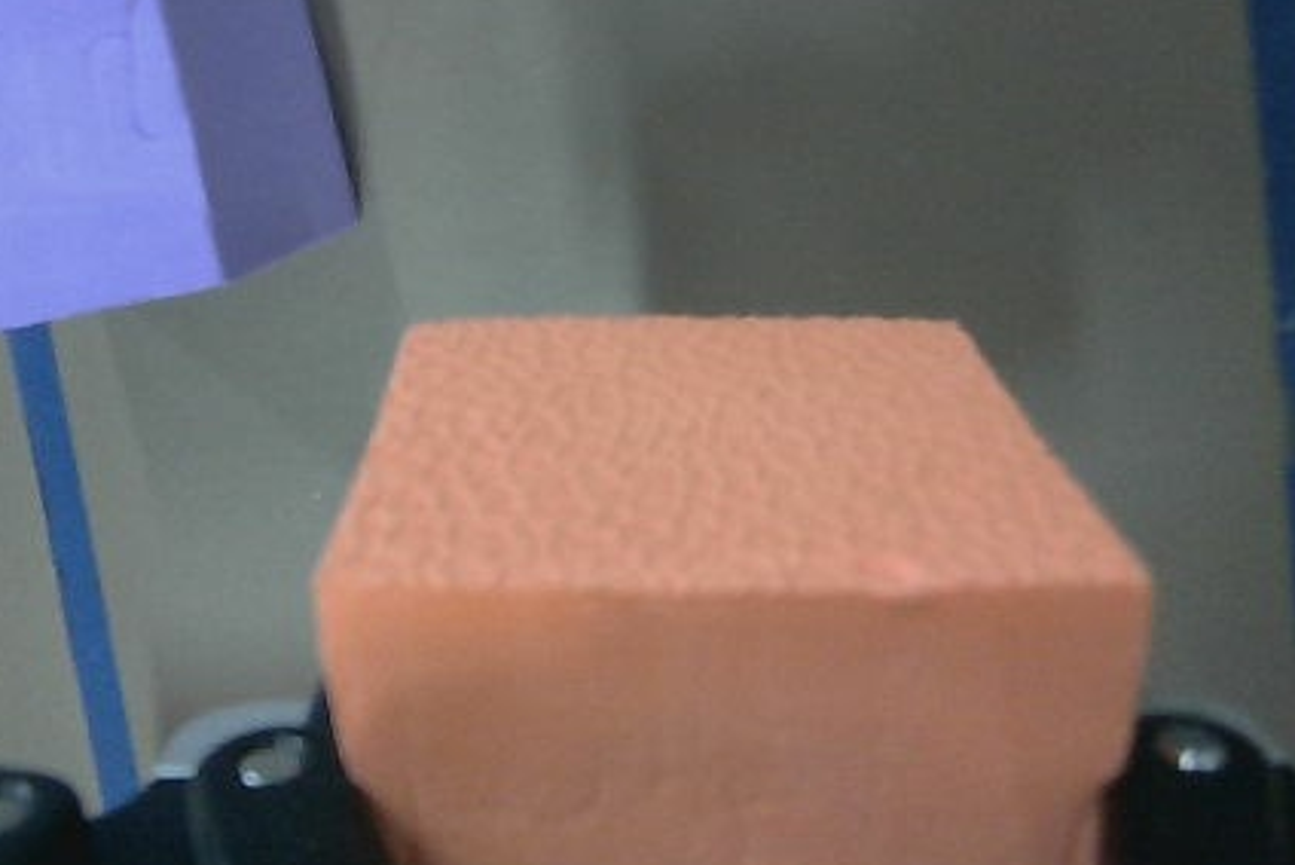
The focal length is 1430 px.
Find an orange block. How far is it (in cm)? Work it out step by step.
Location: (731, 628)
Opposite edges: (325, 663), (1140, 663)
Size in pixels = 1140 - 325 = 815 px
Physical size ≈ 5.7 cm
Depth = focal length * physical size / size in pixels = 1430 * 5.7 / 815 = 10.0 cm
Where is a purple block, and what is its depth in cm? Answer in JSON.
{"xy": [80, 84], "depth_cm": 21.3}
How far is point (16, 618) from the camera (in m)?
0.304
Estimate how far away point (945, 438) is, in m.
0.119
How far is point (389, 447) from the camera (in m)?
0.116
